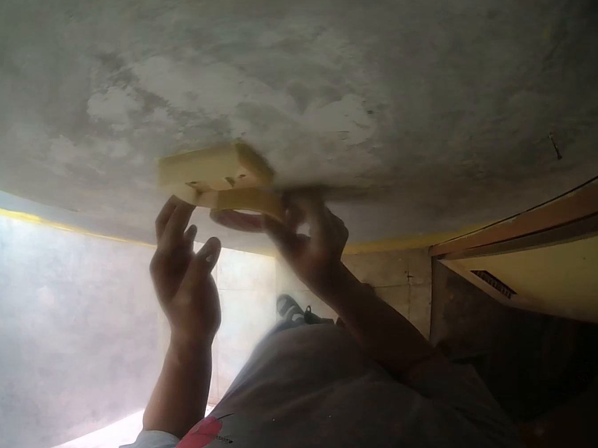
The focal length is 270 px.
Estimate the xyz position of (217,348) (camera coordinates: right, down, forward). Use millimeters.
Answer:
(-486, 801, 1552)

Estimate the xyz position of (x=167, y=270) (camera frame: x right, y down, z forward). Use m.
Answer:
(-0.129, 0.048, 0.247)

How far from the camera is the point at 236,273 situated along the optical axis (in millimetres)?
1659

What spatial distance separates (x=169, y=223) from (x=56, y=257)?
110.9cm

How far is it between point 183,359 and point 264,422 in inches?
4.59

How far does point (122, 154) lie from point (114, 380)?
64.07 inches

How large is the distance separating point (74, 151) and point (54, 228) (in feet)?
3.684

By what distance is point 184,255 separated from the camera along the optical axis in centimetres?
26.9

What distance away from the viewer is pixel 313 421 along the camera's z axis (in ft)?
0.755

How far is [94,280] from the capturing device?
1084 millimetres

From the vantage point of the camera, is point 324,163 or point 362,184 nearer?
point 324,163

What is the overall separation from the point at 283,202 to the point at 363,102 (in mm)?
178

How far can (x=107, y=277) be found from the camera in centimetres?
117.4

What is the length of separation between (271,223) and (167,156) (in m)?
0.145

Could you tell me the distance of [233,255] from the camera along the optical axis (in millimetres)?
1670

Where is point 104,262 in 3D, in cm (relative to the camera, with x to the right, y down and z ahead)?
(-100.4, 21.6, 115.8)

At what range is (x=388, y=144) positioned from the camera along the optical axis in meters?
0.199

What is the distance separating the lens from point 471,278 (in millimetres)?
1223

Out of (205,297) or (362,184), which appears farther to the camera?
(362,184)

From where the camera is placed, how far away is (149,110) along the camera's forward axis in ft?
0.421
